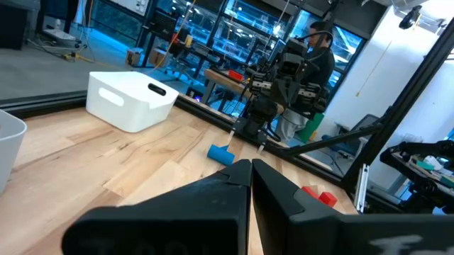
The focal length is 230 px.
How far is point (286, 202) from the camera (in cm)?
6.5
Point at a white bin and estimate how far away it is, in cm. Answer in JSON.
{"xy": [130, 99], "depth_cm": 45.3}
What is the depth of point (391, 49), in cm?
351.9
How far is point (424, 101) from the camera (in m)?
3.181
